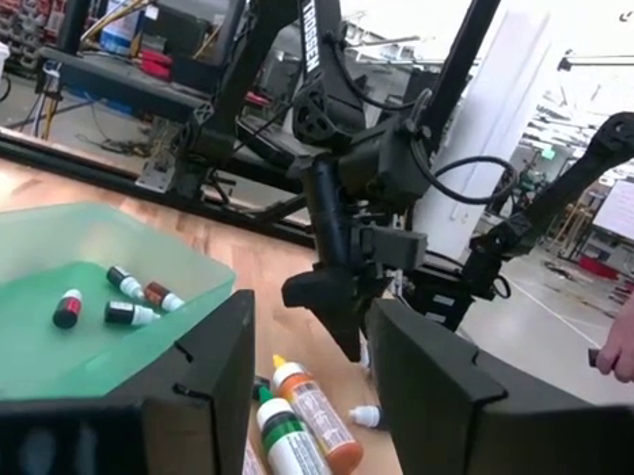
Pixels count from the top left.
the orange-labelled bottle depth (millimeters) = 336
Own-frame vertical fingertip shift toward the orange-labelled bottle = down
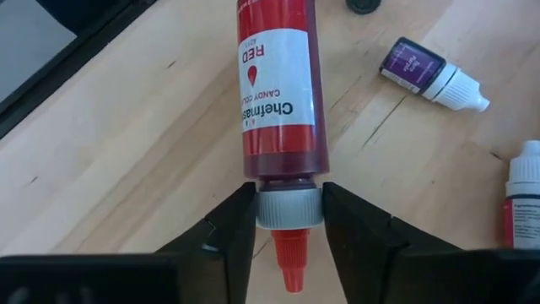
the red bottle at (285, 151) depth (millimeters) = 96
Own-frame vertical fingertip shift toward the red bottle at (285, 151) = up
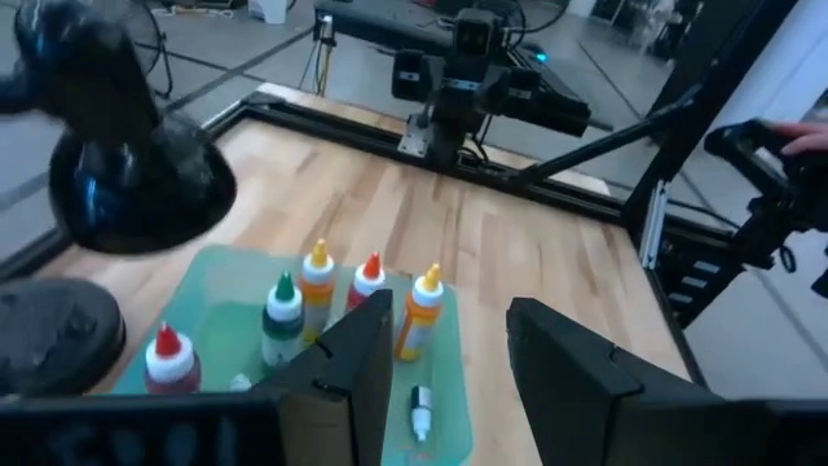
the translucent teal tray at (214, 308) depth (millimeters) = 424
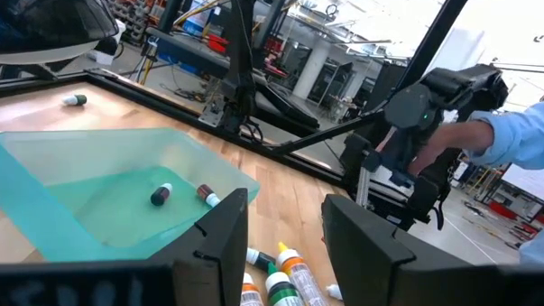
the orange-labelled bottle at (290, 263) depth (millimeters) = 339
